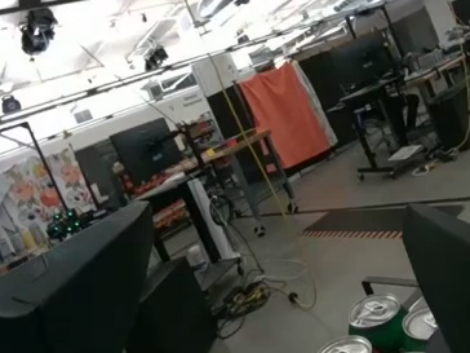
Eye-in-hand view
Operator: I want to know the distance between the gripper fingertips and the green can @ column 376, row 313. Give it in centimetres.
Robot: 34.3 centimetres
